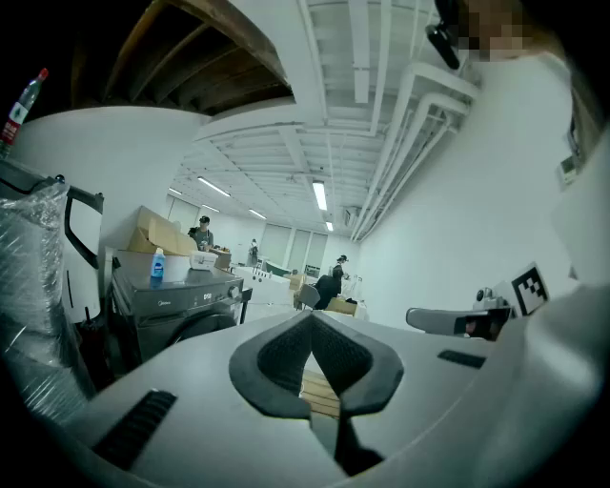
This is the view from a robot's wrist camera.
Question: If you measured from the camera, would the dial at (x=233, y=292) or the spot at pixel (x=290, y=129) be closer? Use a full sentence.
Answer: In the comparison between the dial at (x=233, y=292) and the spot at pixel (x=290, y=129), the closer to the camera is the dial at (x=233, y=292).

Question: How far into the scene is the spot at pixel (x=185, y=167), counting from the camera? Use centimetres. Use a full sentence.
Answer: From where the picture was taken, the spot at pixel (x=185, y=167) is about 311 cm away.

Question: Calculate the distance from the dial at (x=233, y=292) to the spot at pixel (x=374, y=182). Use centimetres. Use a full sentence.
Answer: The distance from the dial at (x=233, y=292) to the spot at pixel (x=374, y=182) is 197 cm.

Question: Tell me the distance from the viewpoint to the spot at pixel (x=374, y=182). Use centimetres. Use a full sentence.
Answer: The spot at pixel (x=374, y=182) is at a depth of 174 cm.

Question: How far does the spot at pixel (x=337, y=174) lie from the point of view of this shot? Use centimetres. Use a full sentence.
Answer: From the viewpoint of this photo, the spot at pixel (x=337, y=174) is 240 cm away.

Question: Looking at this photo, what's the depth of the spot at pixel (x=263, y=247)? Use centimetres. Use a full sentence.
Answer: The spot at pixel (x=263, y=247) appears at a camera distance of 509 cm.

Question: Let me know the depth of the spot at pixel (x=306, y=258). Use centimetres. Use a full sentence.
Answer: The z-distance from the camera to the spot at pixel (x=306, y=258) is 507 cm.

